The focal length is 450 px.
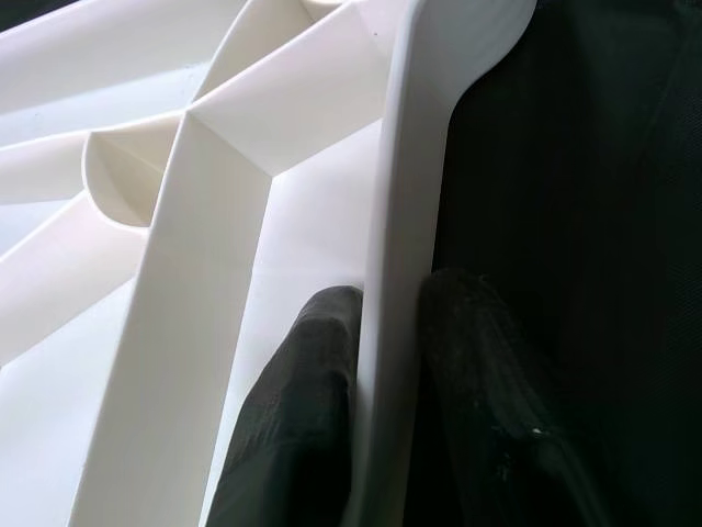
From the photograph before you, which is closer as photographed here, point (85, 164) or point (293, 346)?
point (293, 346)

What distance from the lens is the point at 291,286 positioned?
0.422ft

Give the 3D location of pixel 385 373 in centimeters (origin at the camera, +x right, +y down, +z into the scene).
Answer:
(0.5, 1.8, 7.2)

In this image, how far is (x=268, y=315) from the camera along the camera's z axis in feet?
0.42

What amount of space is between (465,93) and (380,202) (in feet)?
0.21

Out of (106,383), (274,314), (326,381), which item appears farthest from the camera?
(274,314)

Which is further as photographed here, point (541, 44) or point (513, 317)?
point (541, 44)

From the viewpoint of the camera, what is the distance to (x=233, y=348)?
0.13 meters

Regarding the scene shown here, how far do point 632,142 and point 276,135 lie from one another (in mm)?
93

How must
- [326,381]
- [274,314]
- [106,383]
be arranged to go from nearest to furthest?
[326,381] < [106,383] < [274,314]

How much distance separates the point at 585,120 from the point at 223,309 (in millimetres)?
107

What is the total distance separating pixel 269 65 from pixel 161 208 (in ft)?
0.15

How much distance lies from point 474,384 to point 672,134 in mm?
78

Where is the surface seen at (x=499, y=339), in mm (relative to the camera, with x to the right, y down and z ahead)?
(21, 11, 66)

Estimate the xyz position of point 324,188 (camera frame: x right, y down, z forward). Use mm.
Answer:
(-10, -23, 136)

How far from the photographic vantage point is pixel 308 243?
13.1cm

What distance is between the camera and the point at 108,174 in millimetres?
135

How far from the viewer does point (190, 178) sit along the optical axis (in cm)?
12.3

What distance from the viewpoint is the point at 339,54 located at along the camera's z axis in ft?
0.36

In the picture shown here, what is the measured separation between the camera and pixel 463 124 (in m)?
0.12

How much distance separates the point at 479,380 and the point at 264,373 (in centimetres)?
3.3

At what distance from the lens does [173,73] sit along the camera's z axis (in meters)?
0.19

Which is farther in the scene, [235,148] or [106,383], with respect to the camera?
[235,148]
